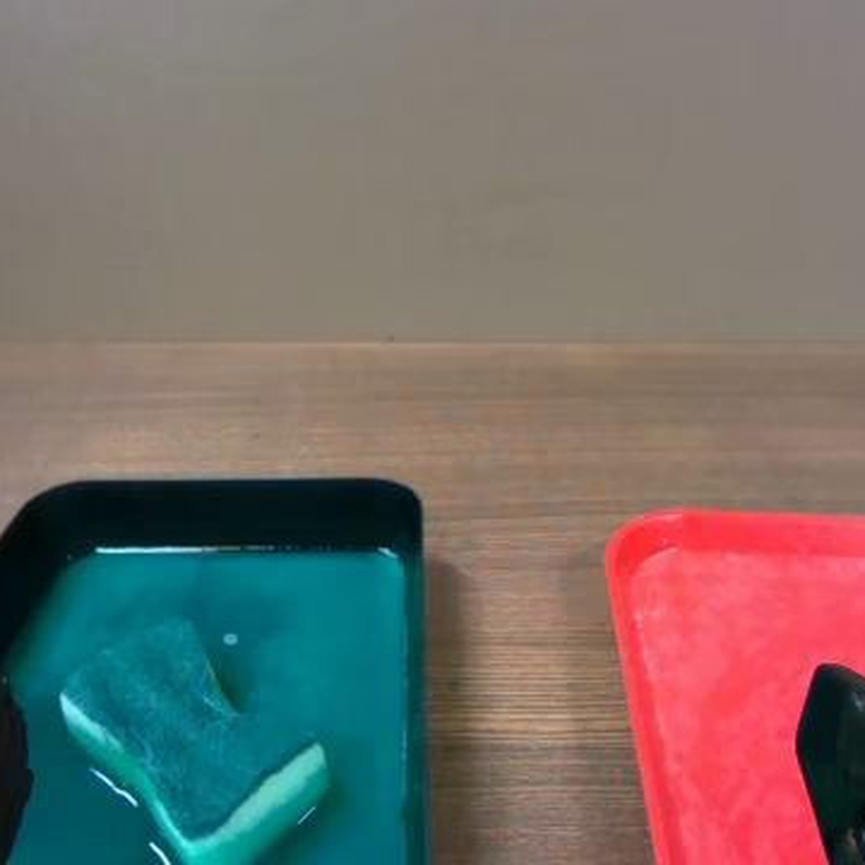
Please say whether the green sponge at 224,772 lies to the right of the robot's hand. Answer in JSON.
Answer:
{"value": false}
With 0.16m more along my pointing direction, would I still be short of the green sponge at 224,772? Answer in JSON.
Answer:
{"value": false}
